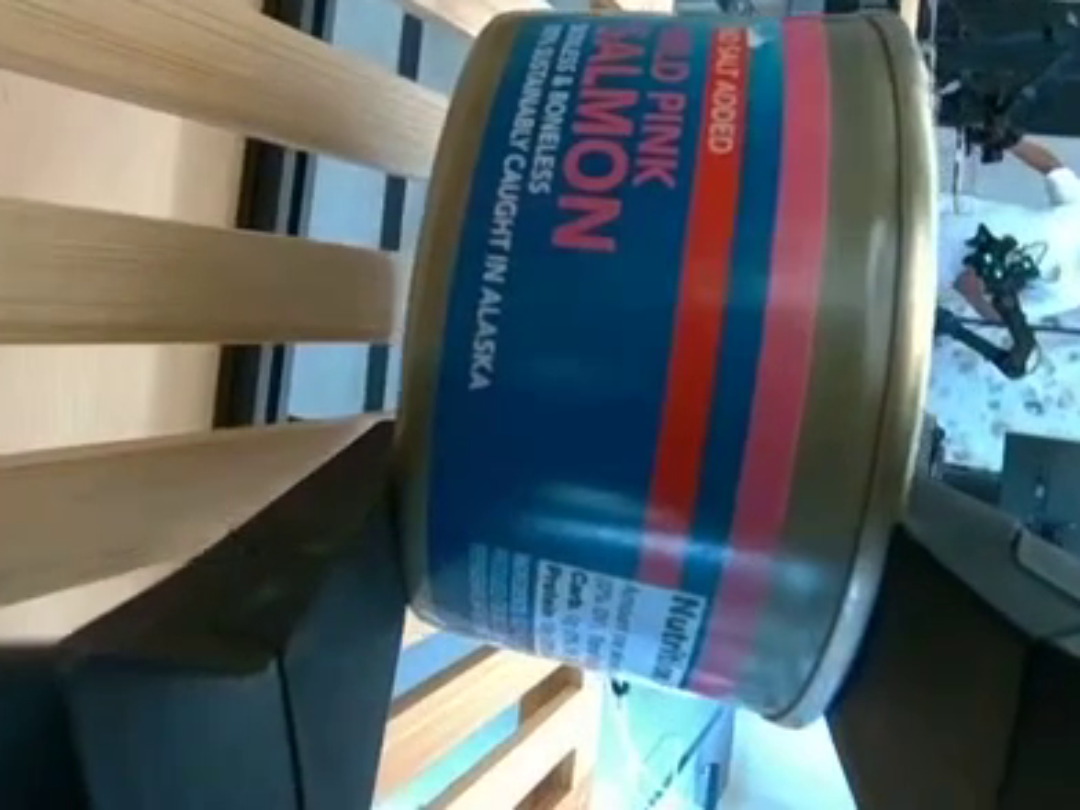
What's the z-distance of the blue salmon can @ (670, 343) from the camera? Measure in millimeters.
81
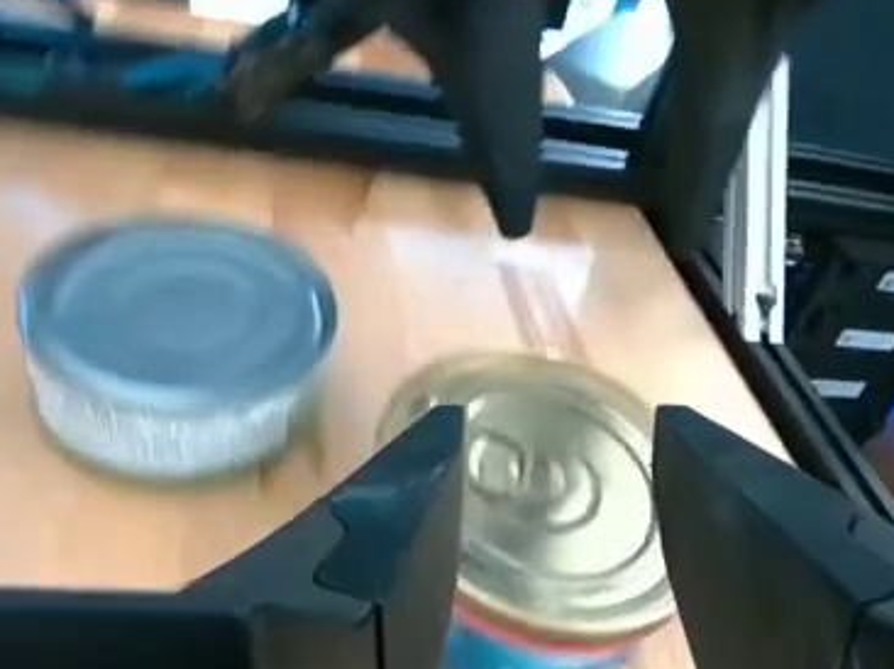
What's the z-distance of the gold can @ (545, 504) from the camera? Measure in millimeters.
184
